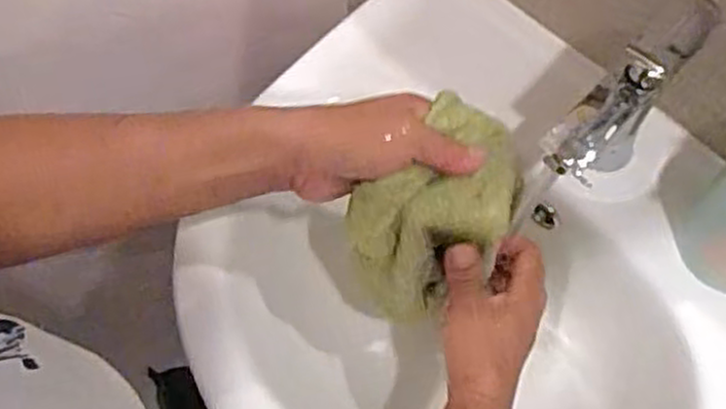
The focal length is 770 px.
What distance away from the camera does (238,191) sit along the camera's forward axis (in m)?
0.420

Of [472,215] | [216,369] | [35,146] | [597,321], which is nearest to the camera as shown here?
[35,146]

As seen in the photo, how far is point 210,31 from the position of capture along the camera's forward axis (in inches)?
25.33

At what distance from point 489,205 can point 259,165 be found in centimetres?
13.3

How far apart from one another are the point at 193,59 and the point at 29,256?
0.902ft

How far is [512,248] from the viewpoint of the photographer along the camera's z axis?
1.676ft

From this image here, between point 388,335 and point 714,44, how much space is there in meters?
0.331

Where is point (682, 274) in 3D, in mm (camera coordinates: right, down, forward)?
(222, 48, 536)

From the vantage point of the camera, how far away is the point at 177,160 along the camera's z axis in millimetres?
406

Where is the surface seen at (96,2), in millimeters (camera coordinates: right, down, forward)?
(-188, -143, 546)

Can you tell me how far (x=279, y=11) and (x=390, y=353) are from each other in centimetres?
31.6

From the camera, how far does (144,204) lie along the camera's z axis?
0.412 metres

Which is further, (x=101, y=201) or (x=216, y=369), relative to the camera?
(x=216, y=369)

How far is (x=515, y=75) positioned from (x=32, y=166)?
0.357m

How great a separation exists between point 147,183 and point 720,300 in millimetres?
384

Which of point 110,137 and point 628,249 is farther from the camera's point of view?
point 628,249

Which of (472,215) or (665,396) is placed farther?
(665,396)

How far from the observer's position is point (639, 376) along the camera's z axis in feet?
1.842

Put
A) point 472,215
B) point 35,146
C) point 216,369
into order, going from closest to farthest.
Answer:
point 35,146 < point 472,215 < point 216,369

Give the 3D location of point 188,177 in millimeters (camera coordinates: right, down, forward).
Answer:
(-92, -14, 408)

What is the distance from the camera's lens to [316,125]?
407 millimetres

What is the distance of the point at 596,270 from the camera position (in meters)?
0.643

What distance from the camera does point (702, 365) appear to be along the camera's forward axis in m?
0.515
